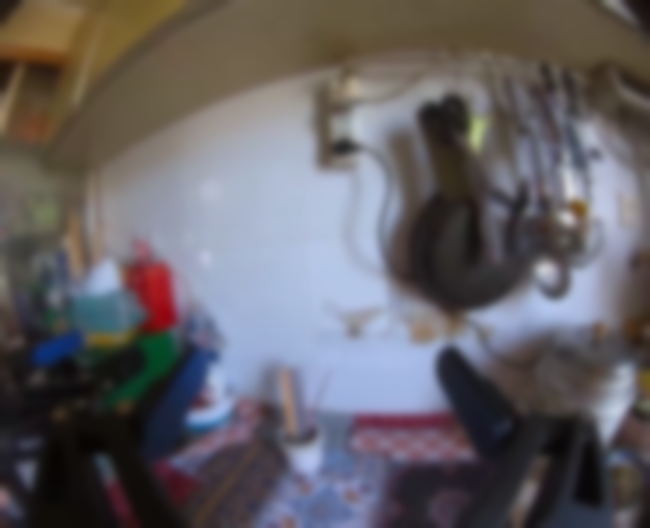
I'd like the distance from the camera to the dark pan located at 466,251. 16.2in
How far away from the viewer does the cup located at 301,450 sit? 16.5in
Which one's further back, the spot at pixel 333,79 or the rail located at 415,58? The spot at pixel 333,79
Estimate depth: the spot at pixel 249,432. 22.0in
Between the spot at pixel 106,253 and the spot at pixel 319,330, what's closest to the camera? The spot at pixel 319,330
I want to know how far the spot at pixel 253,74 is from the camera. 18.7in
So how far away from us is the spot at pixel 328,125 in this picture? 20.4in
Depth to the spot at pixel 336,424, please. 23.2in
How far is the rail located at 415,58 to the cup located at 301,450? 30.5in
